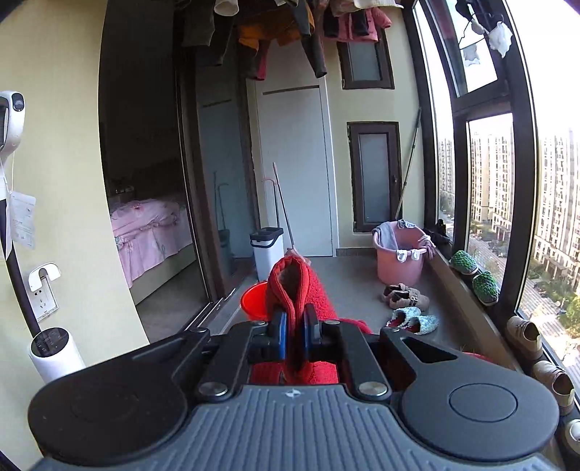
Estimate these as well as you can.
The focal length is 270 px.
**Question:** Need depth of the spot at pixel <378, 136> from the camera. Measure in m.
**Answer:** Roughly 2.14 m.

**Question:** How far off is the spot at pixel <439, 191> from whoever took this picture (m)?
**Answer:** It's roughly 2.03 m from the lens.

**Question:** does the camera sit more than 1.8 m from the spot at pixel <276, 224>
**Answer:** Yes

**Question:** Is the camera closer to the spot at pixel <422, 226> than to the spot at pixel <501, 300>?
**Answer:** No

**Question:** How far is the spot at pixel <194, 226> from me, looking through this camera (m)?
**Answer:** Approximately 1.60 m.

